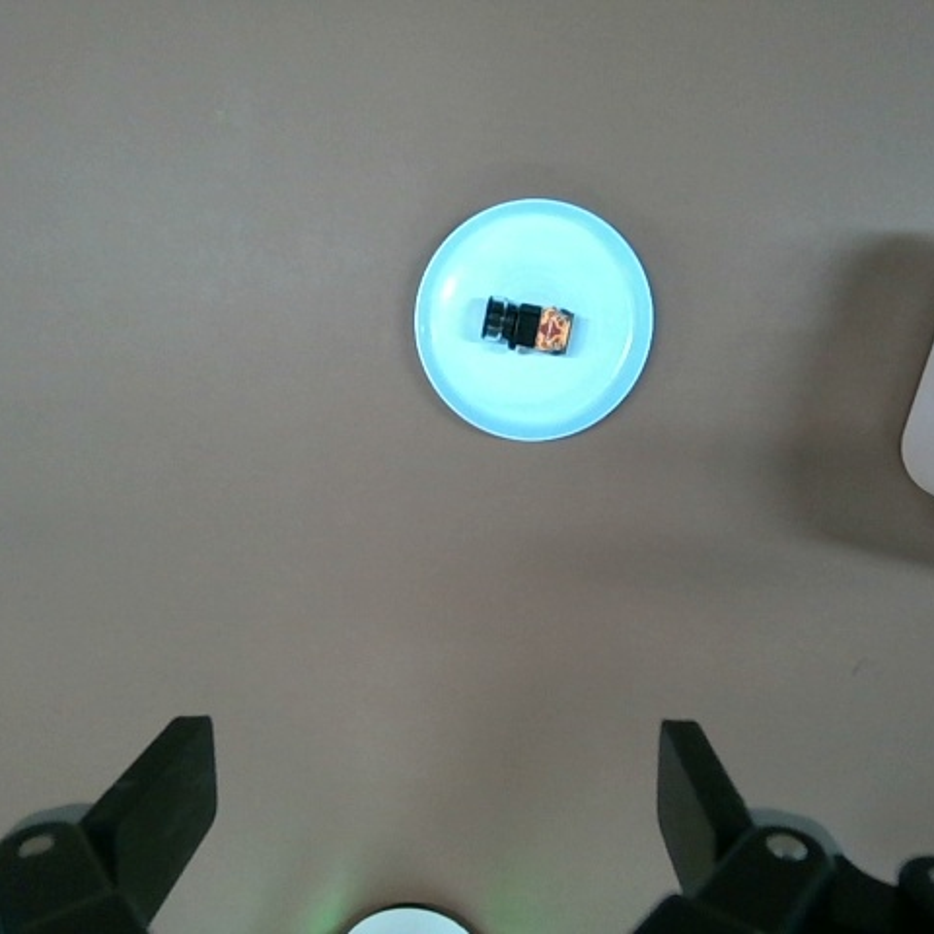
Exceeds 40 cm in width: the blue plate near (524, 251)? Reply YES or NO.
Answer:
NO
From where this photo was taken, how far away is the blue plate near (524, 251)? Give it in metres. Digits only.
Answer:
0.585
